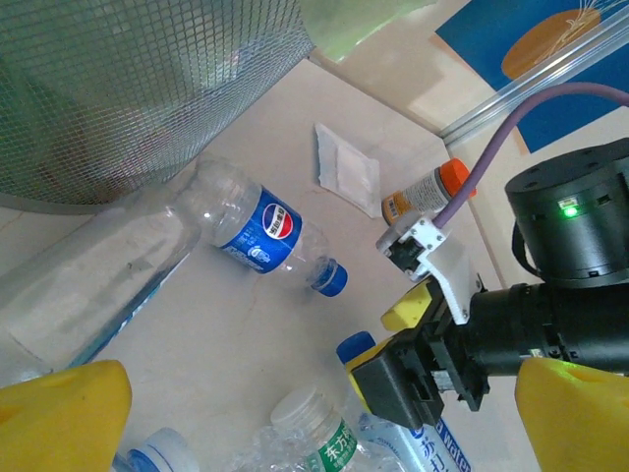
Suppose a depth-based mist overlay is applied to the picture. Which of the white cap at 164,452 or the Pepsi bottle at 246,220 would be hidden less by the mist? the white cap
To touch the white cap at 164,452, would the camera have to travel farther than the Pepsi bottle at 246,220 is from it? no
